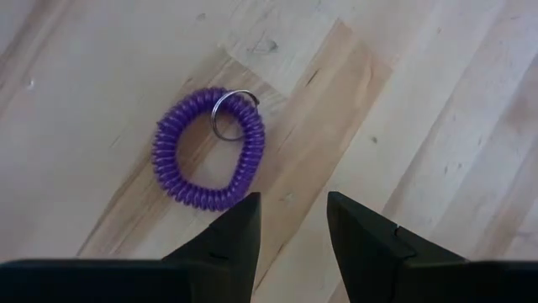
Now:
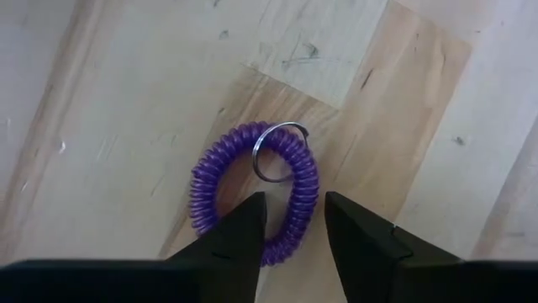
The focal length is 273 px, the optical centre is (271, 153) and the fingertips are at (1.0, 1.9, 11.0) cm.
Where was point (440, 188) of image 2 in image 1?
[356, 174]
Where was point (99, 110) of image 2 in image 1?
[75, 58]
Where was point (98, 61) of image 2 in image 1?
[82, 14]
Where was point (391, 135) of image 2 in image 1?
[324, 126]
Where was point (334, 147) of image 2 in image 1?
[280, 127]
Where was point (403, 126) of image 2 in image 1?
[335, 121]
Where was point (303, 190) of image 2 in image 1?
[251, 148]
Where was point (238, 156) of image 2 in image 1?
[199, 114]
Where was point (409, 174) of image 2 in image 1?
[335, 159]
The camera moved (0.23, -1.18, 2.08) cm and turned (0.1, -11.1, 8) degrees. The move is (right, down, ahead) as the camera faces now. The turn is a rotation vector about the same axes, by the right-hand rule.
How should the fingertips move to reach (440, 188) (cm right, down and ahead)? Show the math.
Same point in image 1: (356, 174)
Lens distortion: small
Without the rotation = (356, 174) rotated by (-0.1, 11.1, -8) degrees = (421, 159)
Shift in y = 159 − 188 = -29 px
Pixels from centre = 159 − 153 = 6 px
Depth = (focal length × move down − pixels from centre × move ahead) ÷ shift = (273 × (-1.18) − 6 × 2.08) ÷ (-29) = (-322.14 − 12.48) ÷ (-29) = -334.62 ÷ (-29) = 11.5 cm
Right of the camera = (x − centre x) × depth ÷ focal length = (440 − 271) × 11.5 ÷ 273 = 7.1 cm
Down from the camera = (y − centre y) × depth ÷ focal length = (188 − 153) × 11.5 ÷ 273 = 1.5 cm
Offset = (right, down, depth) − fingertips = (7.1, 1.5, 11.5) − (1.0, 1.9, 11.0) = (6.1, -0.4, 0.5) cm
Between the fingers? no
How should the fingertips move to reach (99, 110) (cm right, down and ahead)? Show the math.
Same point in image 1: (75, 58)
Lens distortion: small
Without the rotation = (75, 58) rotated by (-0.1, 11.1, -8) degrees = (137, 91)
Shift in x = 137 − 99 = 38 px
Pixels from centre = 137 − 271 = -134 px
Depth = (focal length × move right − pixels from centre × move ahead) ÷ shift = (273 × 0.23 − (-134) × 2.08) ÷ 38 = (62.79 − (-278.72)) ÷ 38 = 341.51 ÷ 38 = 9.0 cm
Right of the camera = (x − centre x) × depth ÷ focal length = (99 − 271) × 9.0 ÷ 273 = -5.7 cm
Down from the camera = (y − centre y) × depth ÷ focal length = (110 − 153) × 9.0 ÷ 273 = -1.4 cm
Offset = (right, down, depth) − fingertips = (-5.7, -1.4, 9.0) − (1.0, 1.9, 11.0) = (-6.7, -3.3, -2.0) cm
Between the fingers? no
